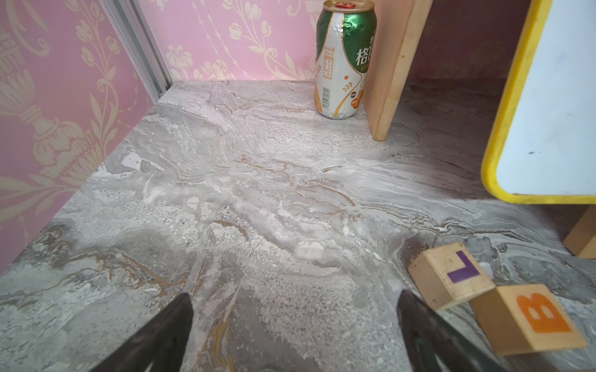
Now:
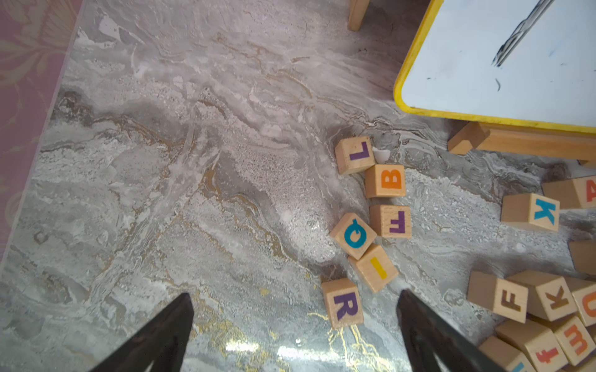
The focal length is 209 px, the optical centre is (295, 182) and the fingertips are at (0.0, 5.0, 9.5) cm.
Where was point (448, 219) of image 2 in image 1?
out of view
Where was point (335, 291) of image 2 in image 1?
out of view
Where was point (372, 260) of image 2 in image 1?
out of view
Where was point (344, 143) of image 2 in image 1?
[430, 255]
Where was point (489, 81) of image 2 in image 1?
out of view
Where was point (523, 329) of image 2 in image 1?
out of view
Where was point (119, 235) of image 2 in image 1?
out of view
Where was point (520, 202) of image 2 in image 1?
out of view
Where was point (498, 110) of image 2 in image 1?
out of view
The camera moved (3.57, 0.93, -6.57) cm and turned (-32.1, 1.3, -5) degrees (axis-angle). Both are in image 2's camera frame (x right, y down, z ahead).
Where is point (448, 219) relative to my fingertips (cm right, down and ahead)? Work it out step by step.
Match in image 1: out of view, so can't triangulate
Depth ≈ 23.1 cm
Right of the camera ≈ 16.9 cm
Down from the camera ≈ 3.8 cm
From the fingertips = (right, down, depth) - fingertips = (16.9, 3.8, 23.1) - (0.0, 5.0, 9.5) = (16.9, -1.2, 13.6) cm
Between the fingers? no
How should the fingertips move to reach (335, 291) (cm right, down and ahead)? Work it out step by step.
Match in image 1: out of view, so can't triangulate
Depth ≈ 18.9 cm
Right of the camera ≈ 3.6 cm
Down from the camera ≈ 9.2 cm
From the fingertips = (right, down, depth) - fingertips = (3.6, 9.2, 18.9) - (0.0, 5.0, 9.5) = (3.6, 4.2, 9.4) cm
Between the fingers? no
